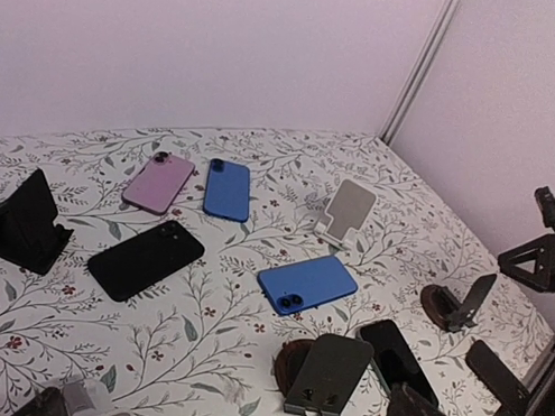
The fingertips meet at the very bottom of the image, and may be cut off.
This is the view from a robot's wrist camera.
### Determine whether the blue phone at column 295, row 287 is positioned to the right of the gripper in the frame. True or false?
true

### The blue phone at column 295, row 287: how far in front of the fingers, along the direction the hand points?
349 mm

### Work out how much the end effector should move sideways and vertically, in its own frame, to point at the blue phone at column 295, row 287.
right: 90 mm, down: 208 mm

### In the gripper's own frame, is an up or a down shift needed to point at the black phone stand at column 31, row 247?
down

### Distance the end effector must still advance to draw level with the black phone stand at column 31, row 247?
275 mm

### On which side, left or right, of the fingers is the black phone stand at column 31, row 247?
left

